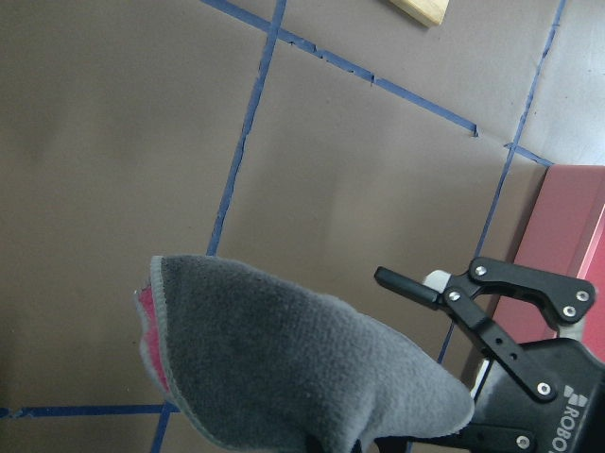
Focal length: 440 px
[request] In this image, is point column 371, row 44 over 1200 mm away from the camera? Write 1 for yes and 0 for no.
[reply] 0
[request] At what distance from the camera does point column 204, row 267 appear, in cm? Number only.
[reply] 15.8
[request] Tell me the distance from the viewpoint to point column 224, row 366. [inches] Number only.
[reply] 5.7
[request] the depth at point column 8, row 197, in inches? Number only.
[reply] 13.6
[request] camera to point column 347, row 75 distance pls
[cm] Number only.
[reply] 46.6
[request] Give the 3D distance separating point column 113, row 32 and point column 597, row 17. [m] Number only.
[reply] 0.680
